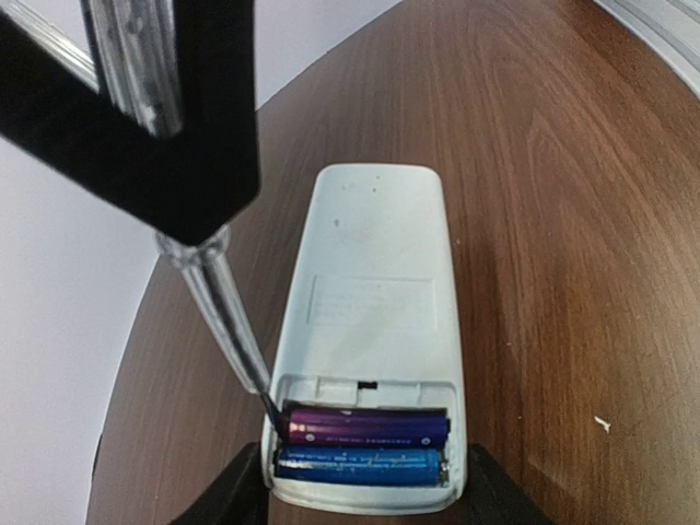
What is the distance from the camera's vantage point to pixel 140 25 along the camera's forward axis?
32 millimetres

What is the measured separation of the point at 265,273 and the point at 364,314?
19.2 centimetres

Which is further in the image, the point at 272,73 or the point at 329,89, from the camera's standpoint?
the point at 272,73

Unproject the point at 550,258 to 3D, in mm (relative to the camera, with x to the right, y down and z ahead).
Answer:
(77, -6, 135)

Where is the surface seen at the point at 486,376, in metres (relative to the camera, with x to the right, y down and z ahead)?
(0.048, 0.039, 0.131)

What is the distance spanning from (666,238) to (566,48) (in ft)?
0.504

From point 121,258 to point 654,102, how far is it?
0.726 m

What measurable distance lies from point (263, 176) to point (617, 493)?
416 millimetres

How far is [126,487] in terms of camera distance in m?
0.296

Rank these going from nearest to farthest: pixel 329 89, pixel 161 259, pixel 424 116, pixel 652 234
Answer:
pixel 652 234 < pixel 424 116 < pixel 329 89 < pixel 161 259

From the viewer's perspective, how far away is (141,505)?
0.256m

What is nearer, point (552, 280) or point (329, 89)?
point (552, 280)

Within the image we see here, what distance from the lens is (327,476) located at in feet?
0.273

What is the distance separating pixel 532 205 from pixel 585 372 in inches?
3.12

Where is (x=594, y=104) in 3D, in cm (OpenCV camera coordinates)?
(12.1, -8.7, 15.0)

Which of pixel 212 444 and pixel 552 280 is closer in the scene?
pixel 552 280

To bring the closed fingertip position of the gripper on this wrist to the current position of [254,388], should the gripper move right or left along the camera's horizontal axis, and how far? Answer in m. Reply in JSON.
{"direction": "left", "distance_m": 0.025}

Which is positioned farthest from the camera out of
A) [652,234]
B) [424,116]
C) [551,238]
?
[424,116]

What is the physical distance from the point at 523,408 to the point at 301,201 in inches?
9.45

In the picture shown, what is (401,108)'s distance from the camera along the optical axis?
269 mm

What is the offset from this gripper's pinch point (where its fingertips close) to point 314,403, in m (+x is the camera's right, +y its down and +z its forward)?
(-0.013, -0.018, 0.001)

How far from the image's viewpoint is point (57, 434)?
397 millimetres

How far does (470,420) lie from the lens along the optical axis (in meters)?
0.126

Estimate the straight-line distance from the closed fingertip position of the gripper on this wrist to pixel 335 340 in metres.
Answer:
0.036

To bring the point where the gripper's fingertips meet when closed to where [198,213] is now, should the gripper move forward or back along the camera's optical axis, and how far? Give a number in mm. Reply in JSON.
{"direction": "back", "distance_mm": 47}

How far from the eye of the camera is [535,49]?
199mm

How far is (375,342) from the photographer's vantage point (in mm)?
103
